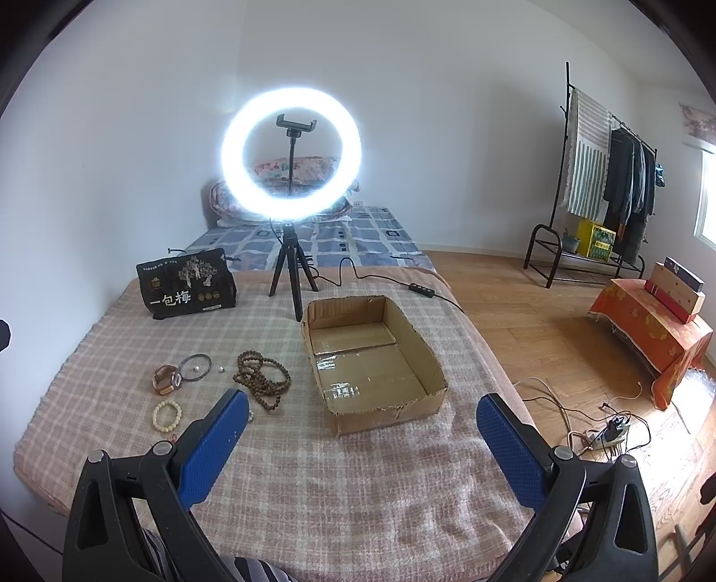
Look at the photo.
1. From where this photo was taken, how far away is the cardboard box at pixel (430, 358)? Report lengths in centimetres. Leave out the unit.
40.5
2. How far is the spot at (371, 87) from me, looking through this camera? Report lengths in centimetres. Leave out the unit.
130.7
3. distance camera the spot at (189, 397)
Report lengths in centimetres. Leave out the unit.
37.3
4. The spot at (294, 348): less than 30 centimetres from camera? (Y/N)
N.
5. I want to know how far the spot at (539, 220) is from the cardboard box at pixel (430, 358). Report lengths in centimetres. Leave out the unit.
215.1
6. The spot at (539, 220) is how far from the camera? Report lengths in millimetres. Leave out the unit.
1833
